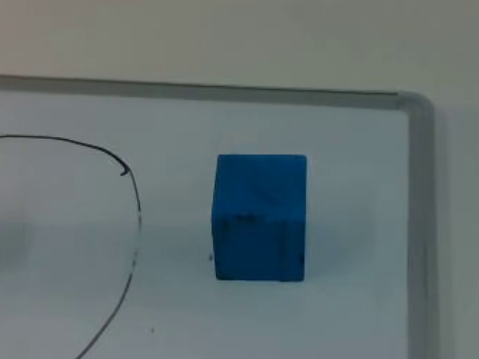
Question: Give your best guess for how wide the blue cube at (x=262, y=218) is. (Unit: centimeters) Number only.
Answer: 4.8

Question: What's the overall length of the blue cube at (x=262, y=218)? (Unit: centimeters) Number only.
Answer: 6.7

